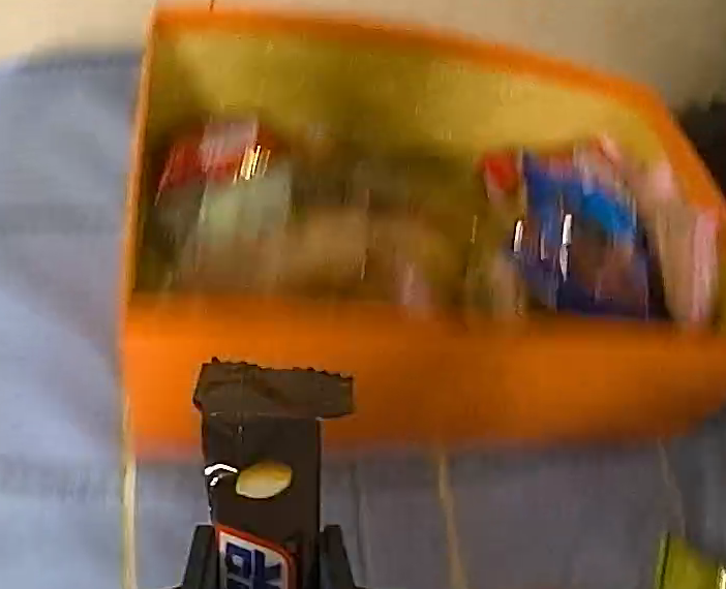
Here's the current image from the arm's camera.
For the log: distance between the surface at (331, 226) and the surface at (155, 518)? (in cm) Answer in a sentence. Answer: The surface at (155, 518) lies at a distance from the surface at (331, 226) of about 16 cm.
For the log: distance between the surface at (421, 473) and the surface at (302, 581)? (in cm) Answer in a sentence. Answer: The surface at (302, 581) lies at a distance from the surface at (421, 473) of about 21 cm.
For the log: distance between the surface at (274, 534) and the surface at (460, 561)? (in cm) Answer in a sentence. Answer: The surface at (460, 561) lies at a distance from the surface at (274, 534) of about 21 cm.
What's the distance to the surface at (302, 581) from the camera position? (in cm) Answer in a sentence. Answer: From the viewpoint of this photo, the surface at (302, 581) is 10 cm away.
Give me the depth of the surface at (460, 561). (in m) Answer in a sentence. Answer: The camera sees the surface at (460, 561) at a depth of 0.28 m.
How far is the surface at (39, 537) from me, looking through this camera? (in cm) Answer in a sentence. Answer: Seen from the camera, the surface at (39, 537) lies at a depth of 23 cm.
